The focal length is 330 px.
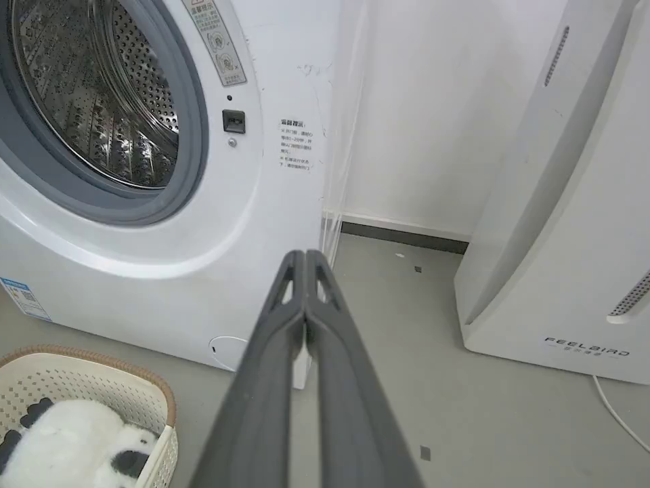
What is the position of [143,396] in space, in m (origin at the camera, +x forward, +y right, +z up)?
(0.472, -0.271, -0.227)

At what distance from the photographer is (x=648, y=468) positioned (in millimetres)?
566

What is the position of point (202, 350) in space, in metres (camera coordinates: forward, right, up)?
(0.576, -0.219, -0.190)

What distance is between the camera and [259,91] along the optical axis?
0.29 metres

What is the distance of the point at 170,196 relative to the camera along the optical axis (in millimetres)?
395

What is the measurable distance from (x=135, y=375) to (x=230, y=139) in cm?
36.3

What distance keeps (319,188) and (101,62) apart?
595 mm

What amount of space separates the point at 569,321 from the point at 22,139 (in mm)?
911

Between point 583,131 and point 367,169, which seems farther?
point 367,169

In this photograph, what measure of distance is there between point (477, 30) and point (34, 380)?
101.8 centimetres

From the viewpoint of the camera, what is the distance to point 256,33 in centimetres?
26.0

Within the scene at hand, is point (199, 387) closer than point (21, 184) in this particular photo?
No

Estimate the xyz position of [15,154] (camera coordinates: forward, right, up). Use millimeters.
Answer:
(410, -422, 122)

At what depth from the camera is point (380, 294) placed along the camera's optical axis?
32.76 inches

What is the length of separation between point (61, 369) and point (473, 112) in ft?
3.05

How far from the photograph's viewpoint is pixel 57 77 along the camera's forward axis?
1.837ft

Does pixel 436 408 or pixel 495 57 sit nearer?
pixel 436 408

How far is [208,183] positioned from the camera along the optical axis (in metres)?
0.38

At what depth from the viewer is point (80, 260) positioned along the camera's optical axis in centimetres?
48.8

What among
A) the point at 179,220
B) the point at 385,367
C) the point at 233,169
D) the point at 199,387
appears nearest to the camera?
the point at 233,169

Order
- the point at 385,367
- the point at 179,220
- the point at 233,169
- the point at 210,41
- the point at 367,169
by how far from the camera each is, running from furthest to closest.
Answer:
the point at 367,169, the point at 385,367, the point at 179,220, the point at 233,169, the point at 210,41

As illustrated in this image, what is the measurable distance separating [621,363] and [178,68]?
864 millimetres

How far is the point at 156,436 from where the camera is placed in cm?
45.8
